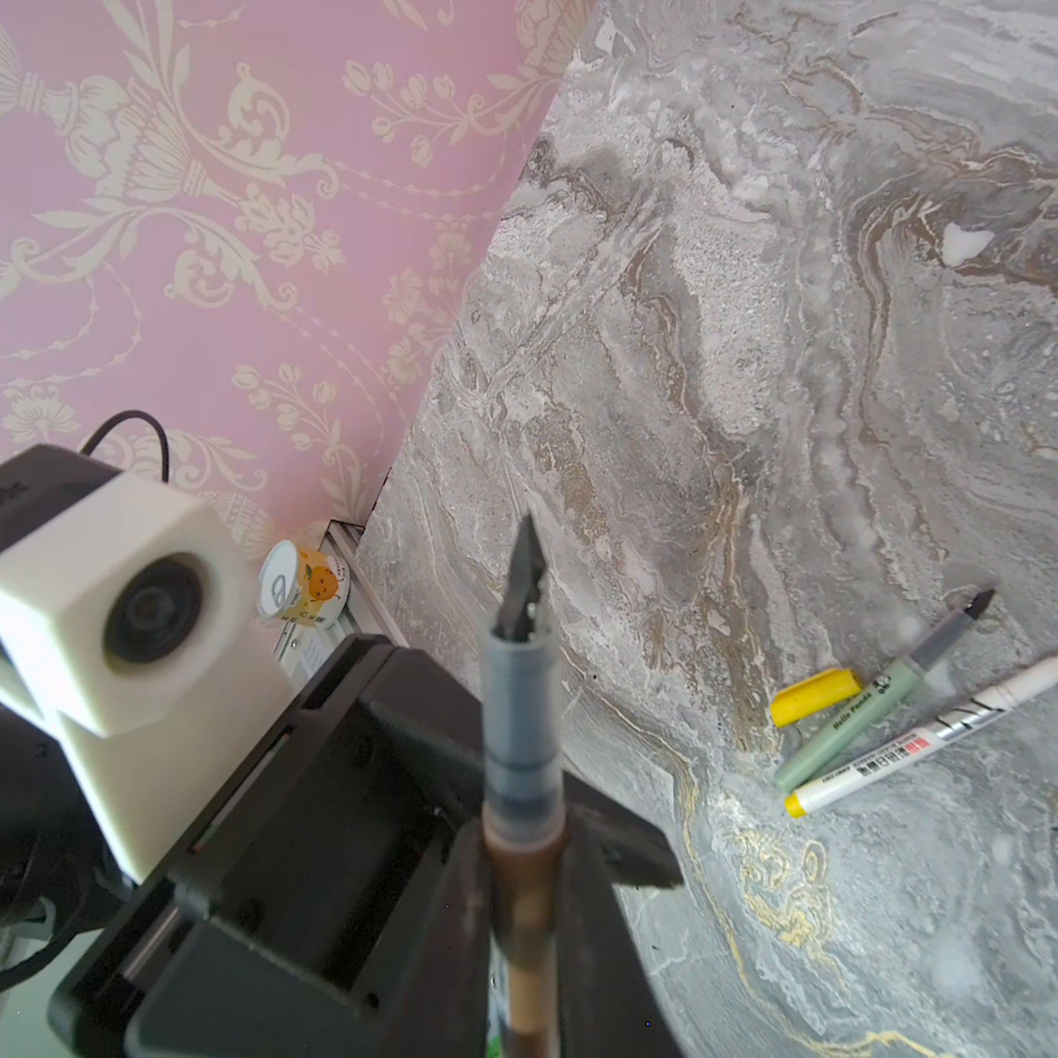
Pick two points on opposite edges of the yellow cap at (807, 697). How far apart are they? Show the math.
Physical size ~ 4.3 cm
Opposite edges: (769, 715), (856, 676)
Size in the image = sqrt((856 - 769)**2 + (715 - 676)**2) = 95 px
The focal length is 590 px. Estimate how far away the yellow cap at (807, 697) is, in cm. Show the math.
Distance = focal length * physical size / size in the image = 590 * 4.3 / 95 = 26.7 cm
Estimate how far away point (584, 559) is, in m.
0.40
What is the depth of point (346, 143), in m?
0.52
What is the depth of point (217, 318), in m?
0.53
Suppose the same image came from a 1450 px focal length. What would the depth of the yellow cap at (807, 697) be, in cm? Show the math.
Distance = focal length * physical size / size in the image = 1450 * 4.3 / 95 = 65.6 cm
